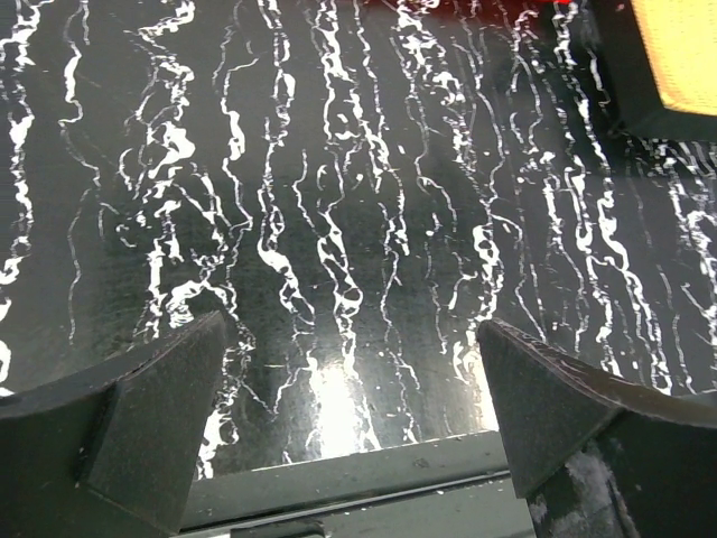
(1) what depth is the spot at pixel (382, 406) at
Solution: 38.8 centimeters
(2) How far do you reckon the spot at pixel (260, 81) is from the spot at pixel (314, 163)?
Solution: 10.2 centimeters
(3) Does the spot at pixel (566, 281) lie beyond 77 centimeters of the camera? Return a boolean.
Solution: false
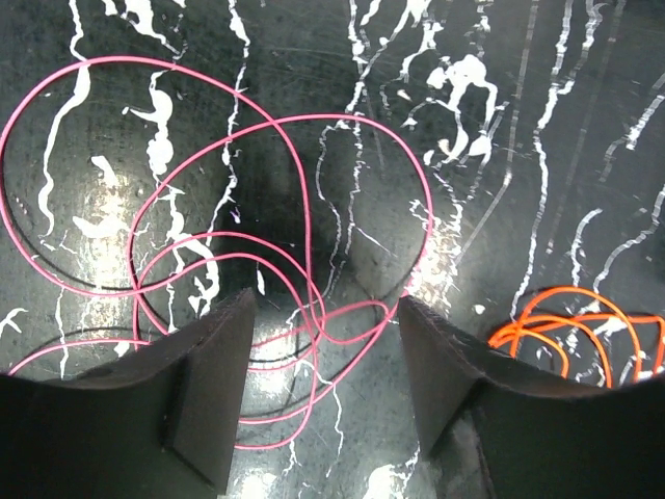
(4) what depth is the spot at pixel (288, 453) at
Solution: 18.5 centimeters
(5) How far do you reckon the spot at pixel (437, 86) is from the spot at pixel (378, 466)?
Solution: 17.7 centimeters
(6) Does the spot at pixel (378, 466) lie beyond 30 centimeters of the camera? Return a boolean.
Solution: false
